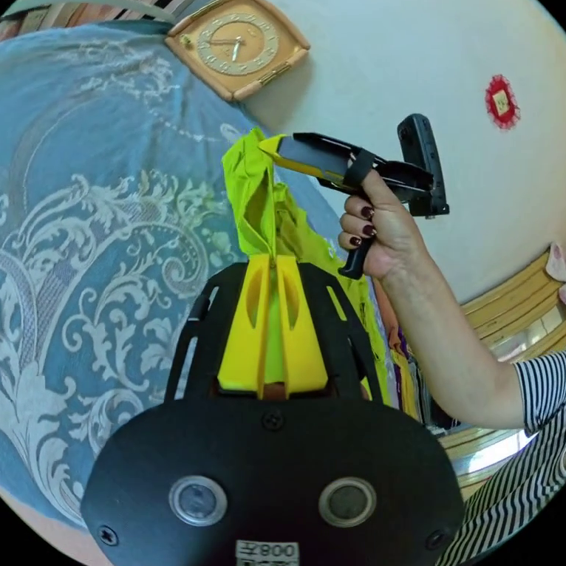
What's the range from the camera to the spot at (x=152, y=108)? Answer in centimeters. Approximately 28.5 centimeters
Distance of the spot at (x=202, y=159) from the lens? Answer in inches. Approximately 14.5 inches
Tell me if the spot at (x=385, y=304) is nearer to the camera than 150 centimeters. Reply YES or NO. YES
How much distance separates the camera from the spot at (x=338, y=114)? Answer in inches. Approximately 30.5 inches
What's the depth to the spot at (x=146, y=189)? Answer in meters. Approximately 0.241 meters
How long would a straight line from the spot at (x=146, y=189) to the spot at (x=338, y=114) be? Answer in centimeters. Approximately 98.1 centimeters
